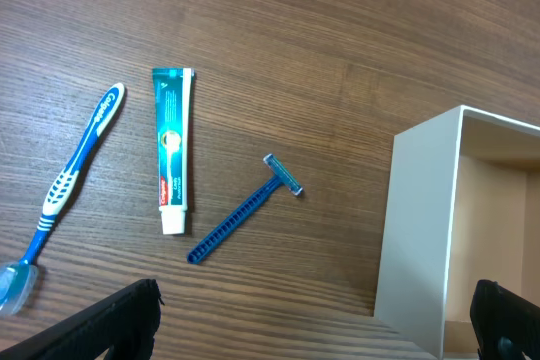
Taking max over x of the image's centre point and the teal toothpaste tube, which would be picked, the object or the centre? the centre
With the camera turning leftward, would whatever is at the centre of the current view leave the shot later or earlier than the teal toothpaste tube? earlier
